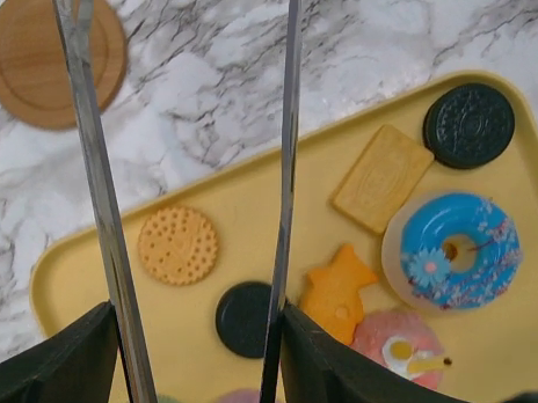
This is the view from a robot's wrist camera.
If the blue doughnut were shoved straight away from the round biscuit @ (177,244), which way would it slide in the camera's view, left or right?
Right
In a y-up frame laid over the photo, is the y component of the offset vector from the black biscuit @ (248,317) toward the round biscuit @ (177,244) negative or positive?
Positive
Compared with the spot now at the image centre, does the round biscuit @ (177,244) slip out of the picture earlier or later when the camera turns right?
Earlier
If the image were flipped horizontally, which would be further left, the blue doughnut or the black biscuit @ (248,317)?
The blue doughnut
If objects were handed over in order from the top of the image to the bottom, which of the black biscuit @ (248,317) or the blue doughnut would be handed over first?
The blue doughnut
